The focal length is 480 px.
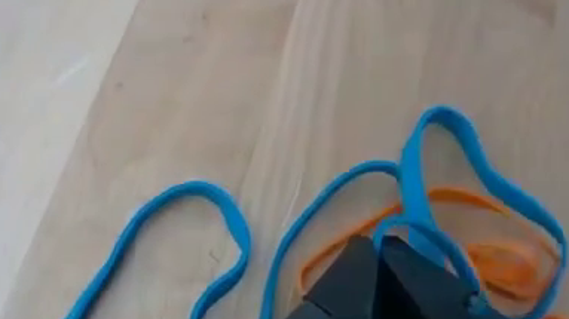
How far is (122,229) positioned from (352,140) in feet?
0.231

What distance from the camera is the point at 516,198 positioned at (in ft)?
0.470

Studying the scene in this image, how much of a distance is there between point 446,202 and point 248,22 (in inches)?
3.36

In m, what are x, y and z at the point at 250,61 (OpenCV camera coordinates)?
(-0.010, -0.031, 0.155)

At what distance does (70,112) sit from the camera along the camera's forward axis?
144mm

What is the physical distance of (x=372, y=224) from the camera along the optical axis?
0.451 feet

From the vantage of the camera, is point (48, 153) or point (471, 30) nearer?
point (48, 153)

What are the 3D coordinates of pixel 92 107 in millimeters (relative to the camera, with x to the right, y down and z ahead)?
(-55, -15, 145)

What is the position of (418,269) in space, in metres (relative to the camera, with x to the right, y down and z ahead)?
(0.024, 0.020, 0.084)

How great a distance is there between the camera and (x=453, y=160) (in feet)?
0.485

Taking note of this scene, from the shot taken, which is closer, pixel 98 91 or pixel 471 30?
pixel 98 91

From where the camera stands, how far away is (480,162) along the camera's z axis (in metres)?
0.147

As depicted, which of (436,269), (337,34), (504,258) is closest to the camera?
(436,269)

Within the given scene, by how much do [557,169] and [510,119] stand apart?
0.89 inches

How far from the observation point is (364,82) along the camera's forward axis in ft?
0.512

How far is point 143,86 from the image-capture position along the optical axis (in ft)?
0.487

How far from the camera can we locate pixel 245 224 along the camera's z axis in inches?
5.25

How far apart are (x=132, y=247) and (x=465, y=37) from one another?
0.128 metres

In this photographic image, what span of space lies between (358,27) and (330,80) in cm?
2.4

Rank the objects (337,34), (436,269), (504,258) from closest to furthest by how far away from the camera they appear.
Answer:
(436,269) < (504,258) < (337,34)

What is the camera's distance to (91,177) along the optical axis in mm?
137

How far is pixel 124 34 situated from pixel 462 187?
0.115 meters

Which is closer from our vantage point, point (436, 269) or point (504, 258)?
point (436, 269)
